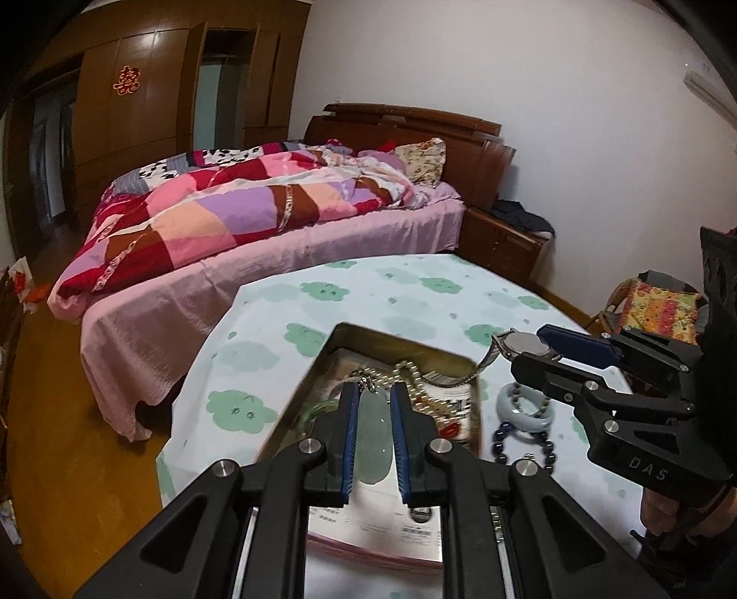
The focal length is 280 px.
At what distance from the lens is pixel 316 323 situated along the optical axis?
33.4cm

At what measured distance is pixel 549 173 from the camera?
140.2 cm

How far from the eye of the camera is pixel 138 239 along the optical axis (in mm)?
569

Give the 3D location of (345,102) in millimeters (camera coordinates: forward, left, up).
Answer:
(2212, 259, 2134)

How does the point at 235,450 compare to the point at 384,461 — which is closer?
the point at 384,461

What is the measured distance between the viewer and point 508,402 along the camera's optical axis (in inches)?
10.00

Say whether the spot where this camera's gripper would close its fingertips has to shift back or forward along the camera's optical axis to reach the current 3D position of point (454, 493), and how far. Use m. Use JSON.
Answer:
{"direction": "back", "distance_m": 0.072}

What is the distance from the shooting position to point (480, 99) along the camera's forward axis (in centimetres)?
145.5

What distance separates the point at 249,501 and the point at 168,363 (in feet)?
2.666

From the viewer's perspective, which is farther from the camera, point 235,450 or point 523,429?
point 523,429

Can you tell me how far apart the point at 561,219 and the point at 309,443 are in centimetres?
200.7

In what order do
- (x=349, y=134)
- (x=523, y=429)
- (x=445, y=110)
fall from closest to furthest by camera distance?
(x=523, y=429) < (x=445, y=110) < (x=349, y=134)

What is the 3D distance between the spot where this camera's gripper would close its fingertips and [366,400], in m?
0.017

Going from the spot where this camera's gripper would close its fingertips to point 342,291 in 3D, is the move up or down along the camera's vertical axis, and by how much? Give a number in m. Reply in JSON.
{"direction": "up", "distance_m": 0.071}

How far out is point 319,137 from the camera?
2.299 meters

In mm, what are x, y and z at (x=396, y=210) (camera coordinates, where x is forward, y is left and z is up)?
(1296, -121, 517)

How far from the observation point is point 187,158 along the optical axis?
138.0cm

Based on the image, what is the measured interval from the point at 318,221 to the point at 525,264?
3.819 feet

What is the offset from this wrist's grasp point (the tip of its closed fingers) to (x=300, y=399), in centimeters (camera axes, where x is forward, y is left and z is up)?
(8.9, 5.8, -3.2)

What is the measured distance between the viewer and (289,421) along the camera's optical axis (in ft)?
0.654

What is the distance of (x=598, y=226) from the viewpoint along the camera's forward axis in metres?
1.312

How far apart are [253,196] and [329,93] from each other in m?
2.461

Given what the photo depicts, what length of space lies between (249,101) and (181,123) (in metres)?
0.805

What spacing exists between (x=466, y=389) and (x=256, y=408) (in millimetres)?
206

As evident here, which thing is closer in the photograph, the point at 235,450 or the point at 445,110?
the point at 235,450

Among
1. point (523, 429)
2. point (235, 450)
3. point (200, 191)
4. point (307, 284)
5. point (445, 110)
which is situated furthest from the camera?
point (445, 110)

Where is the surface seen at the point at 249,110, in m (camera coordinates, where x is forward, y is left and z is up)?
(2.300, 1.357, 2.298)
